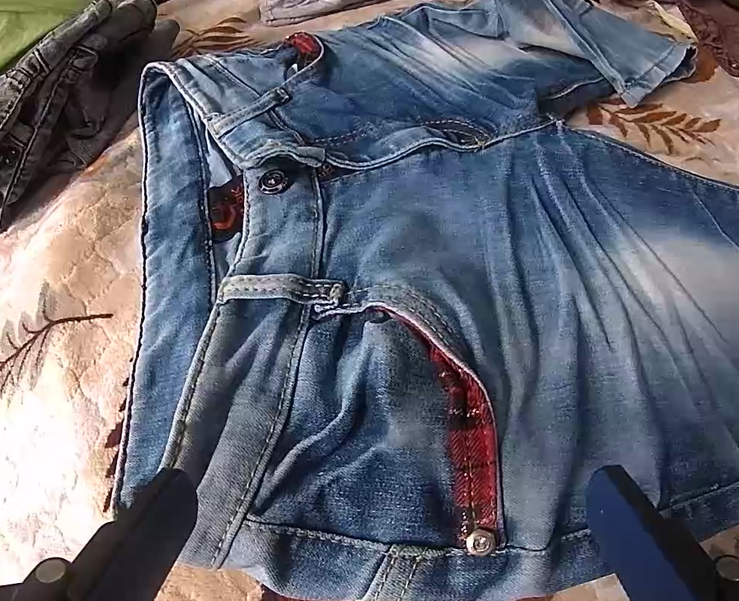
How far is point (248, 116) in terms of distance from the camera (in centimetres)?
27.1

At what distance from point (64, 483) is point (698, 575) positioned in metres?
0.224

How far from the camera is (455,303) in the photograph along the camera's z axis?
0.574 feet

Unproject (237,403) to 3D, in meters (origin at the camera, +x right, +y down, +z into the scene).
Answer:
(-0.047, 0.036, 0.156)

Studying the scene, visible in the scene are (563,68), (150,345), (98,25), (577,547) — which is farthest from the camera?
(563,68)

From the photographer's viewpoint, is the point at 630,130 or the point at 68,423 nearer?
the point at 68,423

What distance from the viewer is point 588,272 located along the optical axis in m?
0.197

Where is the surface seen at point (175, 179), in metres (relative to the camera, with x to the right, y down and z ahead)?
(-0.117, -0.074, 0.256)

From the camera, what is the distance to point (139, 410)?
0.174 m

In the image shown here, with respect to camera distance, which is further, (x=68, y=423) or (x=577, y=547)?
(x=68, y=423)

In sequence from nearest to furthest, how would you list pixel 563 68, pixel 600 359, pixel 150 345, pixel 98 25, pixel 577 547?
pixel 577 547 → pixel 600 359 → pixel 150 345 → pixel 98 25 → pixel 563 68

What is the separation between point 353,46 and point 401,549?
1.095 feet

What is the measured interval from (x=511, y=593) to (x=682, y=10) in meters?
0.603

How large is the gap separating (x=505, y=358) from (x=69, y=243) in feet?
0.792

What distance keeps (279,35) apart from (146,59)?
5.38 inches

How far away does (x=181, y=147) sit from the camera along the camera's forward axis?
28.7 cm

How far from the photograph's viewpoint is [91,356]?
19.7cm

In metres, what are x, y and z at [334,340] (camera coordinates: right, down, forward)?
(-0.013, 0.015, 0.175)

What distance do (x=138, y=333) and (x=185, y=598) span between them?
0.123 meters

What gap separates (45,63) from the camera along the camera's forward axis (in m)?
0.242

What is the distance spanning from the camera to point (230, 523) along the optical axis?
0.134m

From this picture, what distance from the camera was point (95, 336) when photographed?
0.665 ft

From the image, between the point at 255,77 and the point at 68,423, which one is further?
the point at 255,77
